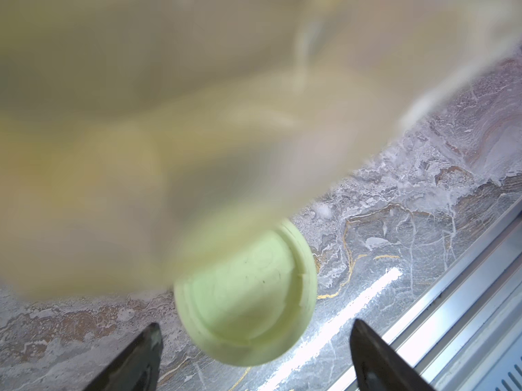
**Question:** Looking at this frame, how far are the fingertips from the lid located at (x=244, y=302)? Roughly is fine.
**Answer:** approximately 36 mm

